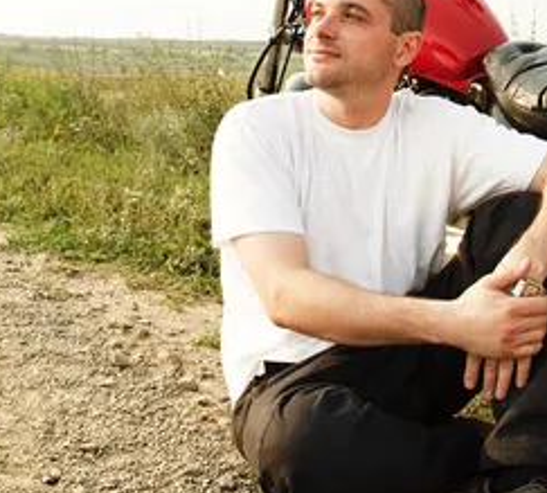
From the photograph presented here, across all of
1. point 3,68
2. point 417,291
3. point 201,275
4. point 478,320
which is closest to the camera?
point 478,320

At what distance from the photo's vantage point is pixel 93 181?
270 inches

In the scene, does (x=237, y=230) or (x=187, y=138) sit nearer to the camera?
(x=237, y=230)

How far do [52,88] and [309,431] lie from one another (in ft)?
28.9

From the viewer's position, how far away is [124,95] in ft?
30.2

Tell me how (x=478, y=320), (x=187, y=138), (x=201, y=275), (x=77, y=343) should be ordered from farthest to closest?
1. (x=187, y=138)
2. (x=201, y=275)
3. (x=77, y=343)
4. (x=478, y=320)

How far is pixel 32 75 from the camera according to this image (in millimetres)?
12134

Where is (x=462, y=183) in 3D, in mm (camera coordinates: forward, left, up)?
(2778, -491, 163)

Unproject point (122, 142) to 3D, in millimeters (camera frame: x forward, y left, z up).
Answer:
(8527, 1177, 818)

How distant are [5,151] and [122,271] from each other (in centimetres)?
353

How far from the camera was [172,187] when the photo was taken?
648 cm

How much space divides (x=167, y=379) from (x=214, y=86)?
15.7 ft

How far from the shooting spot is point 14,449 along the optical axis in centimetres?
314

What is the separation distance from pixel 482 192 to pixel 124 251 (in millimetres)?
2990

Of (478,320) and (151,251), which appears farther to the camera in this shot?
(151,251)

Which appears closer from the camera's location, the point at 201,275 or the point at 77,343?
the point at 77,343

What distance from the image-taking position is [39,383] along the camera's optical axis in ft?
12.1

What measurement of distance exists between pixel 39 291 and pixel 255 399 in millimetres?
2398

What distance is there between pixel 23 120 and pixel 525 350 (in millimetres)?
8393

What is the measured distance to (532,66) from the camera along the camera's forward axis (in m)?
3.23

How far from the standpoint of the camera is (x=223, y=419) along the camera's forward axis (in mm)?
3423

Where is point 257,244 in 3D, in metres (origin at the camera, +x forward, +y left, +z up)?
(2.59, 0.04, 0.01)

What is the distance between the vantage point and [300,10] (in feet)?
13.0
